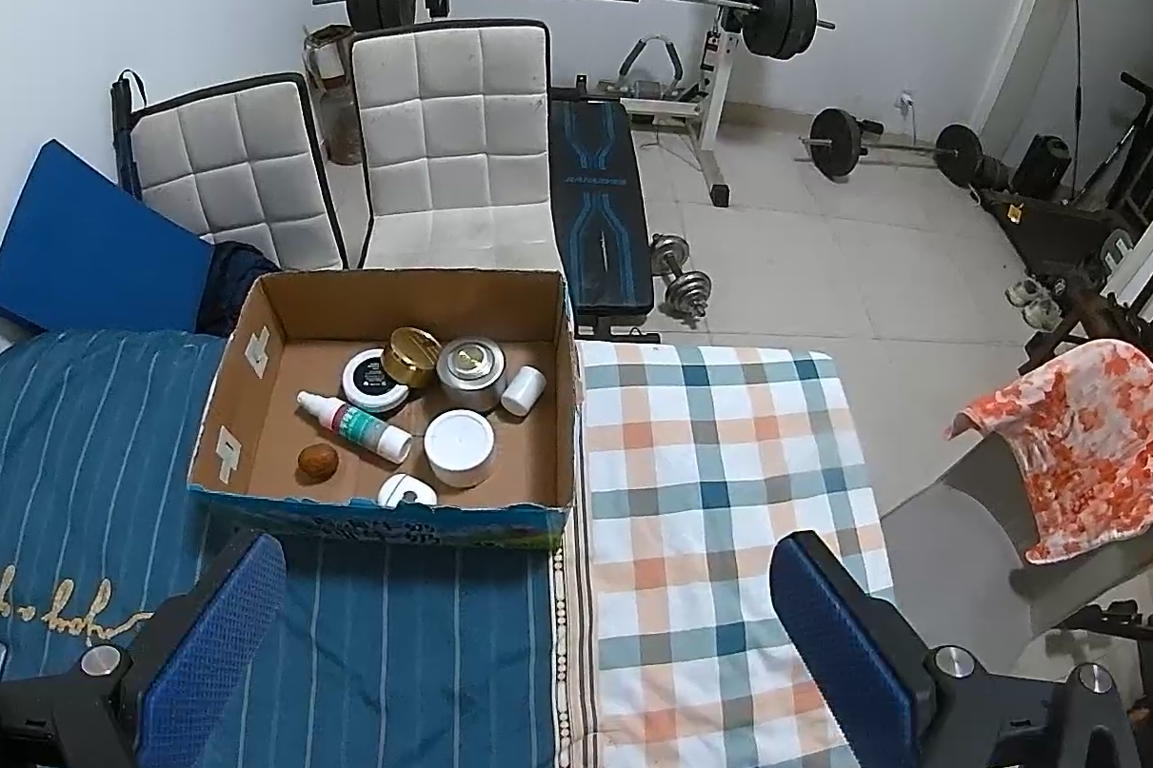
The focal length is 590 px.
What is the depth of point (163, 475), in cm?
56.2
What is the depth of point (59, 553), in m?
0.484
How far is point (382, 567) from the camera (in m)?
0.515
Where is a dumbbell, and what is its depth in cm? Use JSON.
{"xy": [690, 289], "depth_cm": 162.6}
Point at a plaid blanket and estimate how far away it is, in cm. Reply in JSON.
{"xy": [696, 701], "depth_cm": 45.9}
